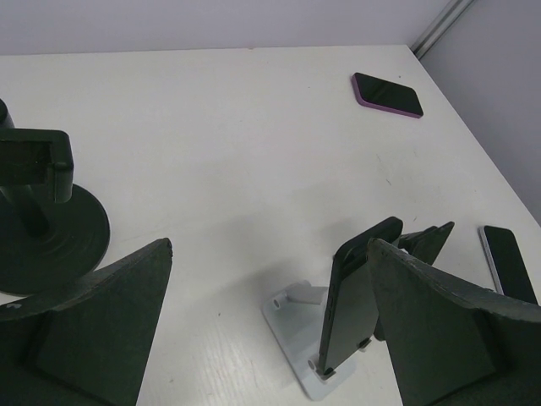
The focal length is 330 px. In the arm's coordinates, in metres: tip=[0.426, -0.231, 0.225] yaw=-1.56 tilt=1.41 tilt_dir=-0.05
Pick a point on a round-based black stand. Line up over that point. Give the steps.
Round-based black stand: at (42, 229)
Going straight down, the gripper lands at: (192, 325)
Error right in the image ≈ -0.142 m
Error up in the image ≈ 0.067 m
Image right, in the arm's axes = (cos(yaw), sin(yaw)) = (cos(-1.56), sin(-1.56)) = (0.011, -1.000)
Image up, in the arm's axes = (-sin(yaw), cos(yaw)) = (1.000, 0.011)
Move = error right * image right + error up * image up = -0.142 * (0.011, -1.000) + 0.067 * (1.000, 0.011) = (0.065, 0.143) m
New position = tip + move = (0.426, -0.231) + (0.065, 0.143) = (0.491, -0.088) m
Length of the move = sqrt(0.065^2 + 0.143^2) = 0.157 m
Lined up before the move (within 0.02 m)? 0.157 >= 0.02, so no
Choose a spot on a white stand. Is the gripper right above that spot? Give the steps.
White stand: at (292, 339)
Going straight down, the gripper lands at: (192, 325)
Error right in the image ≈ 0.103 m
Error up in the image ≈ -0.008 m
Image right, in the arm's axes = (cos(yaw), sin(yaw)) = (cos(-1.56), sin(-1.56)) = (0.011, -1.000)
Image up, in the arm's axes = (-sin(yaw), cos(yaw)) = (1.000, 0.011)
Move = error right * image right + error up * image up = 0.103 * (0.011, -1.000) + (-0.008) * (1.000, 0.011) = (-0.007, -0.103) m
New position = tip + move = (0.426, -0.231) + (-0.007, -0.103) = (0.419, -0.334) m
Length of the move = sqrt((-0.007)^2 + (-0.103)^2) = 0.103 m
Lined up (within 0.02 m)? 0.103 >= 0.02, so no
